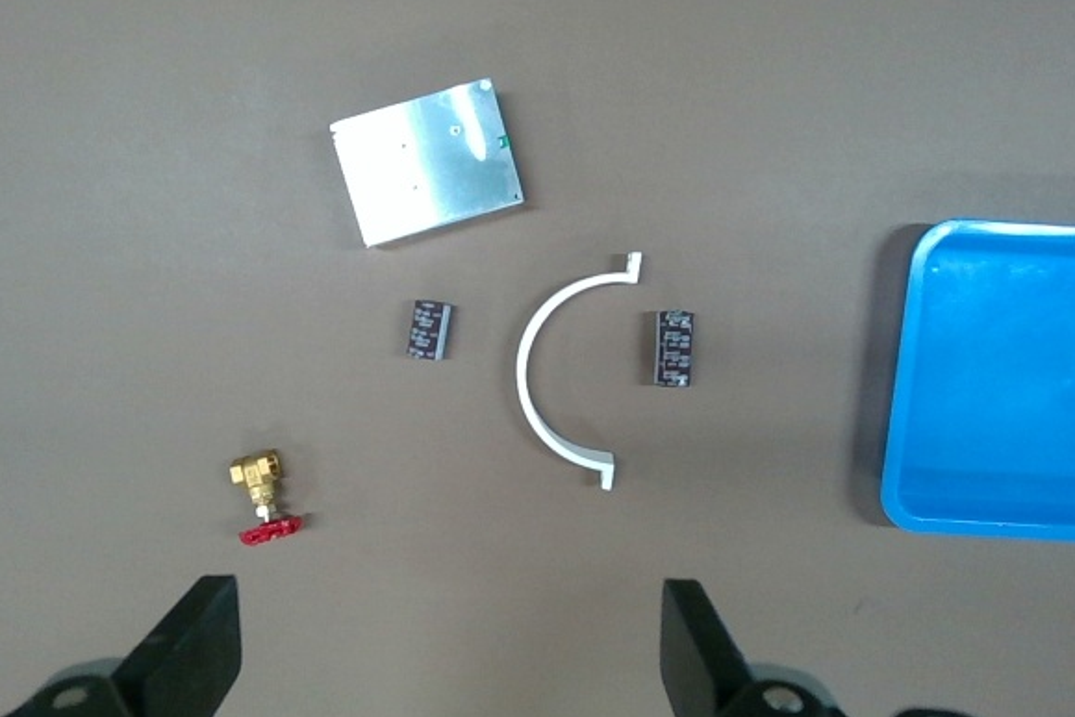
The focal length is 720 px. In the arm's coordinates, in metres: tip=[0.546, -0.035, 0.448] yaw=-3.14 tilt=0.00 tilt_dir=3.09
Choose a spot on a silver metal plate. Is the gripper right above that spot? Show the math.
Silver metal plate: at (425, 162)
Where the gripper would land: (481, 372)
Error right in the picture: about -0.039 m
Error up in the picture: about 0.171 m
Picture right, in the arm's axes = (cos(yaw), sin(yaw)) = (cos(-3.14), sin(-3.14)) = (-1.000, -0.002)
Picture up, in the arm's axes = (-sin(yaw), cos(yaw)) = (0.002, -1.000)
Move = error right * picture right + error up * picture up = -0.039 * (-1.000, -0.002) + 0.171 * (0.002, -1.000) = (0.039, -0.171) m
Goal = tip + move = (0.546, -0.035) + (0.039, -0.171) = (0.585, -0.206) m
Length of the move = sqrt(0.039^2 + (-0.171)^2) = 0.175 m
Lined up (within 0.02 m)? 0.175 >= 0.02, so no
